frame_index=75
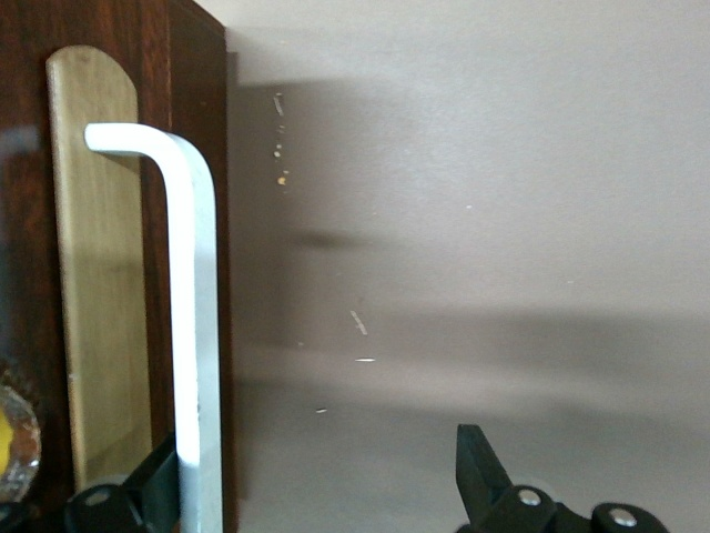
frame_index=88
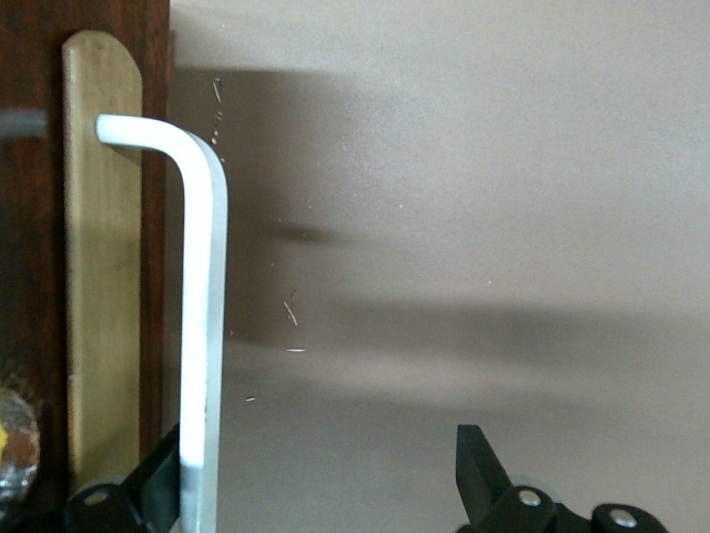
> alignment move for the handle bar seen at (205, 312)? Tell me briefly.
Just 3.2 centimeters left and 5.5 centimeters up.
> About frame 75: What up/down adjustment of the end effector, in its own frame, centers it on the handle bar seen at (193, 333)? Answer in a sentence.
Shift 4.8 centimeters up to line up.
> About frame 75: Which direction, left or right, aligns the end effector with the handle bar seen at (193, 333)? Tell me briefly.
Easy: left.
